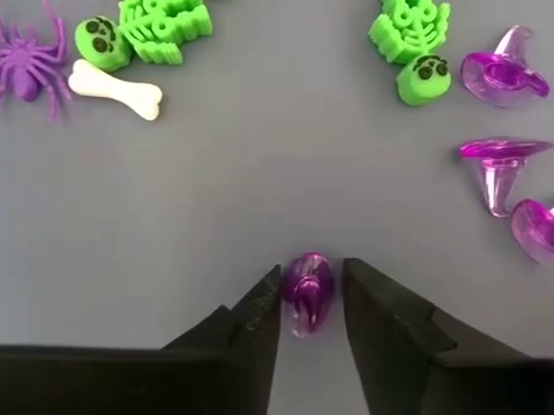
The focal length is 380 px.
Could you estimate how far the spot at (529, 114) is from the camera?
Estimated at 108mm.
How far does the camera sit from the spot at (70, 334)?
Around 106mm.
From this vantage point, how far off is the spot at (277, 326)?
Looks like 81mm.
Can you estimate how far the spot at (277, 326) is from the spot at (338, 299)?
Straight line: 33mm.
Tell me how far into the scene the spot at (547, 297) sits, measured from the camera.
Estimated at 110mm.
